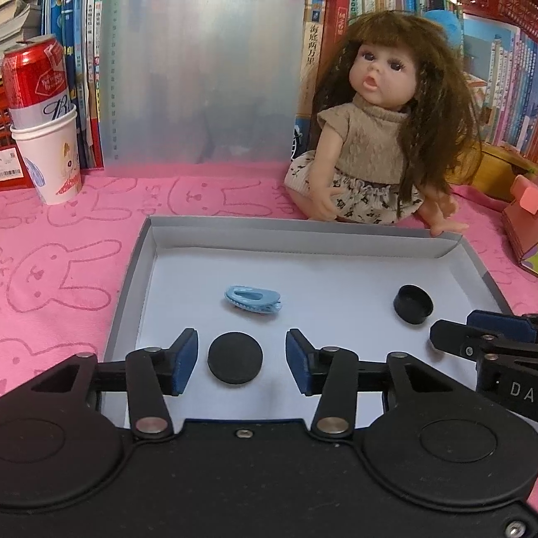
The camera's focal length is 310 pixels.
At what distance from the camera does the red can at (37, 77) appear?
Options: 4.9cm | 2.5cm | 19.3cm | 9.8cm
19.3cm
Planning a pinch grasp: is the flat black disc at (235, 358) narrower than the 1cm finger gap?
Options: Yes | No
No
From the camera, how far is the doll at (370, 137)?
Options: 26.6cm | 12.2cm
26.6cm
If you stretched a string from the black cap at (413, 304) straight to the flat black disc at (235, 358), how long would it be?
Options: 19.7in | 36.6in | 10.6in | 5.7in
5.7in
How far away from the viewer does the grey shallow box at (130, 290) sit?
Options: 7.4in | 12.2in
7.4in
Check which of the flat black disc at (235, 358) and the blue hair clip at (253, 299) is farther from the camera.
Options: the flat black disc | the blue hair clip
the blue hair clip
